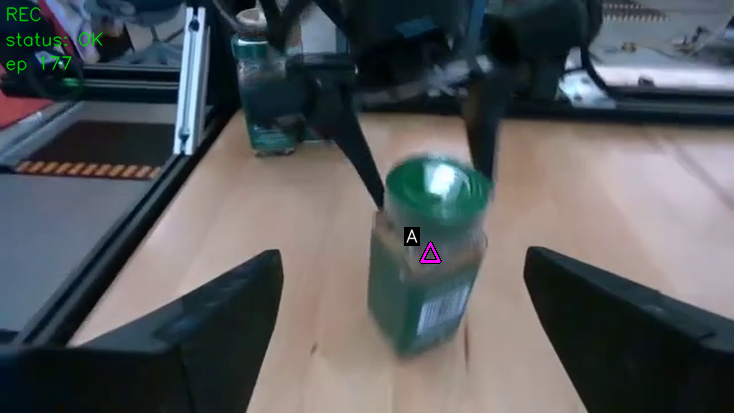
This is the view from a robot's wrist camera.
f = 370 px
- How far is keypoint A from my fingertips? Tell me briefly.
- The separation between the fingertips and keypoint A measures 5.6 cm.
